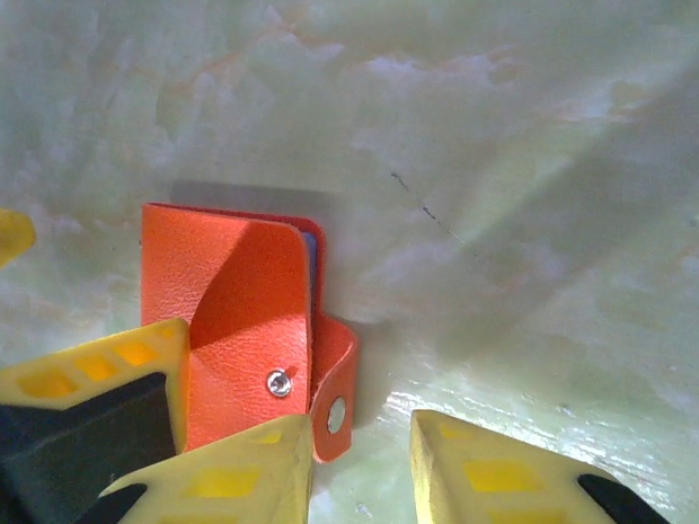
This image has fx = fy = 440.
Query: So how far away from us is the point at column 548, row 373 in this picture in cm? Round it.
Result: 12 cm
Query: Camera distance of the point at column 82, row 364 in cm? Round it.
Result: 11 cm
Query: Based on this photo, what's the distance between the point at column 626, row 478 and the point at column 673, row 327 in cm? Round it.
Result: 4 cm
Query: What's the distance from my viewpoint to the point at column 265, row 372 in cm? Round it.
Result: 14 cm
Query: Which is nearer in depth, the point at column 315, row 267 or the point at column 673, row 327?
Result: the point at column 673, row 327
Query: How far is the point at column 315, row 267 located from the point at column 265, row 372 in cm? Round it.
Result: 4 cm
